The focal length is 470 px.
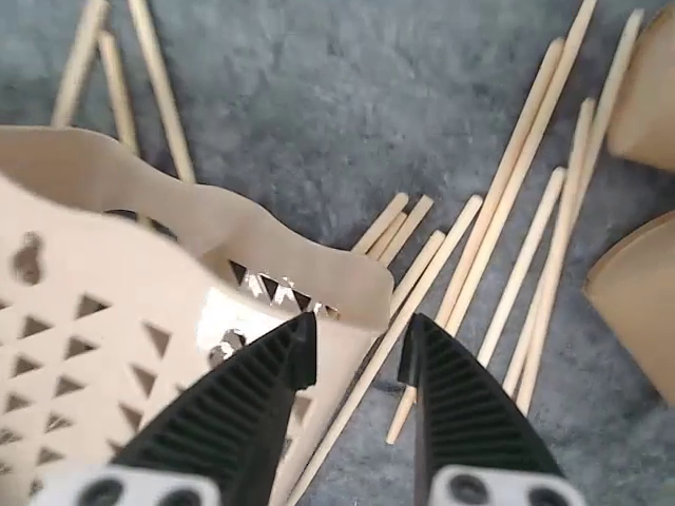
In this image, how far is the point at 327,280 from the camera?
0.695 ft

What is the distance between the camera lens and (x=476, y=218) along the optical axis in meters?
0.210

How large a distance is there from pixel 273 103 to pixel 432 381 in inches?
5.89

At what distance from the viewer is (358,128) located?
0.683ft

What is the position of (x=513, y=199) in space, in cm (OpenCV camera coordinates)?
(7.2, -2.3, 20.7)

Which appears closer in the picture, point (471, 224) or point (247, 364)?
point (247, 364)

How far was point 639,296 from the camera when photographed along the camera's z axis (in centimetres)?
16.8

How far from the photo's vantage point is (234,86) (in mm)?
209

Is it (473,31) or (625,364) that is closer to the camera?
(473,31)

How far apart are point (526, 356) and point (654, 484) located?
94 millimetres

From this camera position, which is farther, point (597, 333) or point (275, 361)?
point (597, 333)

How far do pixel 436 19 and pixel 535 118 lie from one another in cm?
5.8

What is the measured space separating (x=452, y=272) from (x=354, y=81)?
0.095 meters

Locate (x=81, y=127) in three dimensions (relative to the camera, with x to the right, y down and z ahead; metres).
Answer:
(-0.121, -0.058, 0.217)

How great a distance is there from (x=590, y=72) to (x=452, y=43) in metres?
0.057

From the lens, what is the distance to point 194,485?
0.240 ft

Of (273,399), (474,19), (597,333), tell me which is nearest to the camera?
(273,399)

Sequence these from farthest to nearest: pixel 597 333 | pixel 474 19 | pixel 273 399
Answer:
1. pixel 597 333
2. pixel 474 19
3. pixel 273 399

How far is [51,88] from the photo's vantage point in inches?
8.46

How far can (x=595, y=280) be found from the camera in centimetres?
19.8

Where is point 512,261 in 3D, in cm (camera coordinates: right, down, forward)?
(7.4, 0.4, 21.5)

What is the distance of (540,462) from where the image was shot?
0.271 ft

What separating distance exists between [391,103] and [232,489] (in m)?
0.168
